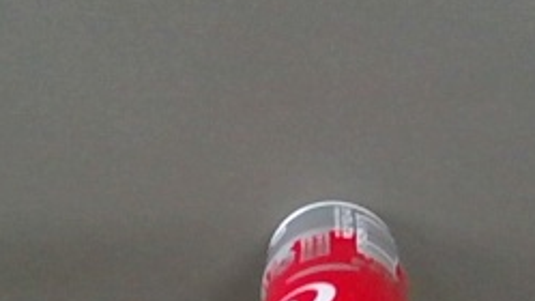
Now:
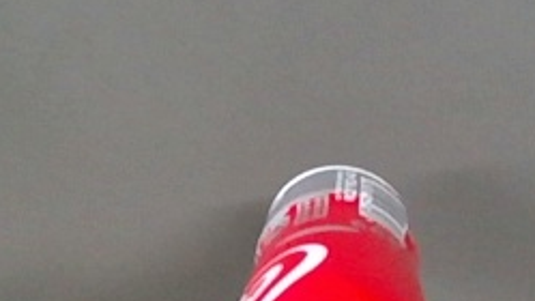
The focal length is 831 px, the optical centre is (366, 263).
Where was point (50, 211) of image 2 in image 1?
out of view
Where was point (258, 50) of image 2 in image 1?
[208, 15]
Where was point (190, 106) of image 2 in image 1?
[128, 83]
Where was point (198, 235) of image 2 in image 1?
[144, 236]
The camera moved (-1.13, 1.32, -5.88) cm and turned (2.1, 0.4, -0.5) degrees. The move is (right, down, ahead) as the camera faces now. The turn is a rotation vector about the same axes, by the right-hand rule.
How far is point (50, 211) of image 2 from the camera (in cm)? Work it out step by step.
Same point in image 1: out of view, so can't triangulate
Estimated depth ≈ 37.0 cm
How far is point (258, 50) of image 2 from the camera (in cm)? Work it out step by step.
Same point in image 1: (208, 15)
Lens distortion: small
Without the rotation = (208, 15) rotated by (-2.1, -0.4, 0.5) degrees = (206, 46)
Parallax in x = 206 - 258 = -52 px
Pixels from centre = 206 - 366 = -160 px
Depth = (focal length * move right - pixels from centre * move ahead) / parallax = (831 * (-1.13) - (-160) * (-5.88)) / (-52) = (-939.03 - 940.8) / (-52) = -1879.83 / (-52) = 36.2 cm
